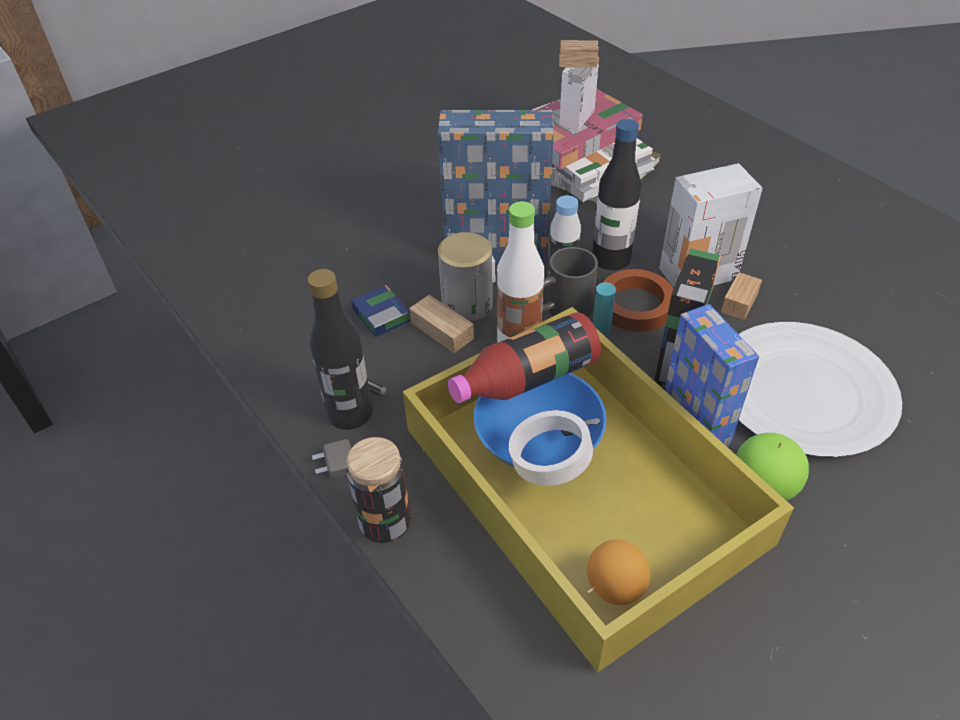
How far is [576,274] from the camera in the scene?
1204 mm

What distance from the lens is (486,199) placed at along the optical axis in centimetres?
119.3

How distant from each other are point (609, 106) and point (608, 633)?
948mm

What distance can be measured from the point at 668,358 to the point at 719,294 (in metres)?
0.233

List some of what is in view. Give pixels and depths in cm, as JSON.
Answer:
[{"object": "block", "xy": [578, 53], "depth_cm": 130.6}]

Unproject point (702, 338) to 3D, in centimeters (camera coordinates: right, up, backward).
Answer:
(24.6, 2.4, -91.7)

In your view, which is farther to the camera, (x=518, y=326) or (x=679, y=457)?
(x=518, y=326)

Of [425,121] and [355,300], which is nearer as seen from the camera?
[355,300]

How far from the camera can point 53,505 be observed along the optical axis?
187.3cm

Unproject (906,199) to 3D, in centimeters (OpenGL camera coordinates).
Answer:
(70.4, 26.5, -137.1)

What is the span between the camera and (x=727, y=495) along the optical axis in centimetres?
96.1

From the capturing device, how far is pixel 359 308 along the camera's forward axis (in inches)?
46.79

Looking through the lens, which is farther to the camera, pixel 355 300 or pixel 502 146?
pixel 355 300

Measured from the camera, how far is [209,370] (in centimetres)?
214.8

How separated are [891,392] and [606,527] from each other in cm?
42.7

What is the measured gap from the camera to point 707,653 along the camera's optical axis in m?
0.853

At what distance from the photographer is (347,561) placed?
1.761 m

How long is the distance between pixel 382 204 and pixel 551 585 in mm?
769
